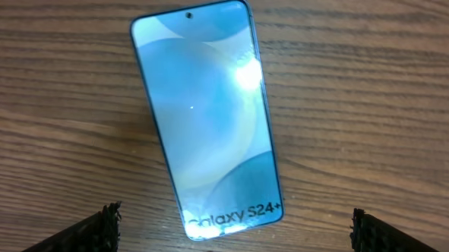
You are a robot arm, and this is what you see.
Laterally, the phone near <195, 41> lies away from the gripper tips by 2.5 centimeters left.
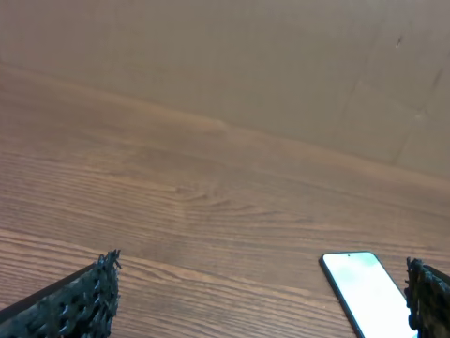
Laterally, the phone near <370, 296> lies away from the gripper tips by 10.9 centimeters right.
